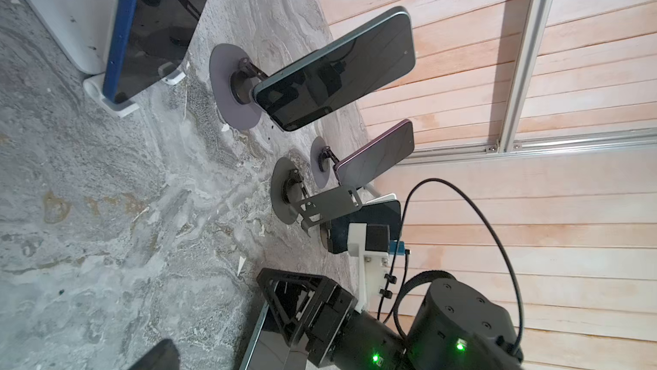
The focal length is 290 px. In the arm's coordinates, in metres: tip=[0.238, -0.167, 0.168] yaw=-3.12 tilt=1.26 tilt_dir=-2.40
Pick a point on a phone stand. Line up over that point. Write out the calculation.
Phone stand: at (284, 198)
Going straight down, the gripper lands at: (43, 317)
Offset right in the image ≈ 0.241 m
Offset up in the image ≈ 0.097 m
Image right, in the arm's axes = (cos(yaw), sin(yaw)) = (cos(-3.12), sin(-3.12)) = (-1.000, -0.022)
Image up, in the arm's axes = (-sin(yaw), cos(yaw)) = (0.022, -1.000)
Move = offset right * image right + offset up * image up = 0.241 * (-1.000, -0.022) + 0.097 * (0.022, -1.000) = (-0.239, -0.102) m
New position = tip + move = (0.238, -0.167) + (-0.239, -0.102) = (-0.001, -0.269) m
Length of the move = sqrt((-0.239)^2 + (-0.102)^2) = 0.260 m
Lined up before moving (within 0.02 m)? 0.260 >= 0.02, so no
